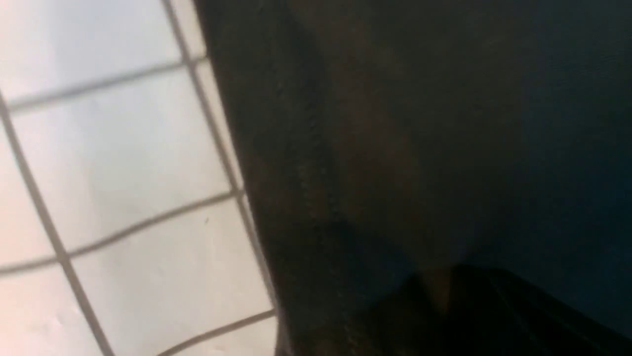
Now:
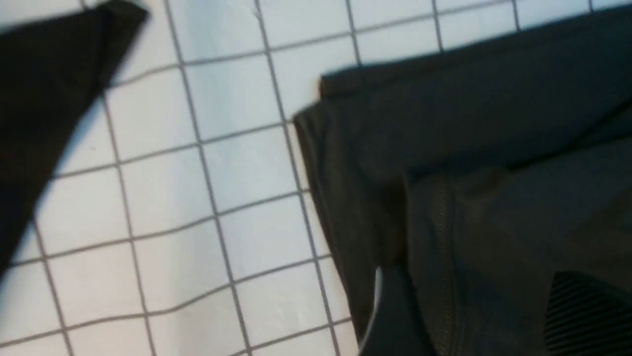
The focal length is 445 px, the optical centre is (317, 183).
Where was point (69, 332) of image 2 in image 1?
out of view
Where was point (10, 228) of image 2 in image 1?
out of view
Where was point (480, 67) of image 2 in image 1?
out of view
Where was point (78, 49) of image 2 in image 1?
out of view
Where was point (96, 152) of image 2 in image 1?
out of view
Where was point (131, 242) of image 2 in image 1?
out of view
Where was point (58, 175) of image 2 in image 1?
out of view
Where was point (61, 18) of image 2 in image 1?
out of view
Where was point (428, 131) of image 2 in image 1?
out of view
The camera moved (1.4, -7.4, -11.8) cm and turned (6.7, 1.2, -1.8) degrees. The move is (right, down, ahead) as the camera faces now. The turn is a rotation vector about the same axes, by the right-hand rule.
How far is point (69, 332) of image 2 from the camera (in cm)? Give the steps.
Same point in image 1: out of view, so can't triangulate
Depth by eye ~ 22.5 cm
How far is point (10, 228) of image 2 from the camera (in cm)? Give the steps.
Same point in image 1: out of view, so can't triangulate
Depth by eye ~ 21.4 cm
